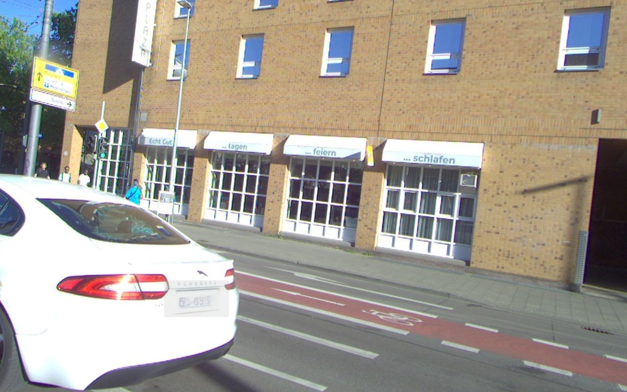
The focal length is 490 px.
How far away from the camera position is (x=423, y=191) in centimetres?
1715

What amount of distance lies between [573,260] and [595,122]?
12.6 feet

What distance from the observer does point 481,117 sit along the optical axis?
53.6ft

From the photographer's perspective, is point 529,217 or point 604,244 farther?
point 604,244

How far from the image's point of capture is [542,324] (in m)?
10.0

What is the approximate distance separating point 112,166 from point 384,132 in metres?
16.9

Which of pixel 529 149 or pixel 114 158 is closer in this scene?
pixel 529 149

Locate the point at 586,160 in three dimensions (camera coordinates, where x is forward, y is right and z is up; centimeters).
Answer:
(1508, 777, 98)

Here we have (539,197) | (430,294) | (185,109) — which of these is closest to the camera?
(430,294)

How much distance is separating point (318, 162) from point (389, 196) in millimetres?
2972

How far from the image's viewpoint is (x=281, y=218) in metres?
19.2

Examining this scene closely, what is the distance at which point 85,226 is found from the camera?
318 centimetres

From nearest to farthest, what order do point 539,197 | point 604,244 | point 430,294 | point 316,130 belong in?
point 430,294 → point 539,197 → point 316,130 → point 604,244

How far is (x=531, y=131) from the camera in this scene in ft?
51.6

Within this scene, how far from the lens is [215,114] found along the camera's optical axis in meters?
20.8

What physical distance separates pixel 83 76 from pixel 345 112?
15057mm

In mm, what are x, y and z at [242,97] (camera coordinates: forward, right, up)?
(20271, -2996, 3932)

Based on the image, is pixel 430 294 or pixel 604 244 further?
pixel 604 244

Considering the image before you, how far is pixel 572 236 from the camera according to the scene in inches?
594

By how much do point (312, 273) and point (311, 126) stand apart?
775cm

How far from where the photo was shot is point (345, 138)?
59.7ft

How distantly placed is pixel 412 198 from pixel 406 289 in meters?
5.85

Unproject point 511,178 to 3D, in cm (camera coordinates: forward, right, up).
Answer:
(1588, 600, 51)
